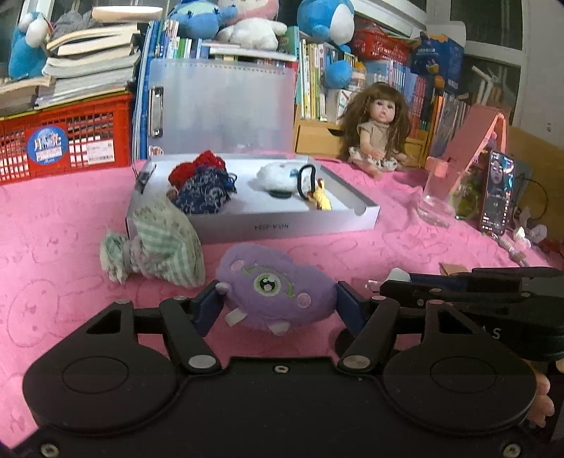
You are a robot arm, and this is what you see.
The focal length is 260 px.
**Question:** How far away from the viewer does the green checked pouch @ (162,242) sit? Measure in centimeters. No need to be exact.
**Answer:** 17 cm

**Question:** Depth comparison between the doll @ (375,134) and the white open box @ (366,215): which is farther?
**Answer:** The doll

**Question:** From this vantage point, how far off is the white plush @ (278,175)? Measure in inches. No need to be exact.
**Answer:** 15 in

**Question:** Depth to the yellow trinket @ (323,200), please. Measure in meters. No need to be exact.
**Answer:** 0.34 m

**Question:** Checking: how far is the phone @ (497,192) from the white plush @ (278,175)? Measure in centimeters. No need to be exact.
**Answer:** 43 cm

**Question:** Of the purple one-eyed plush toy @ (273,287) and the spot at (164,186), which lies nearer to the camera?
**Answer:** The purple one-eyed plush toy @ (273,287)

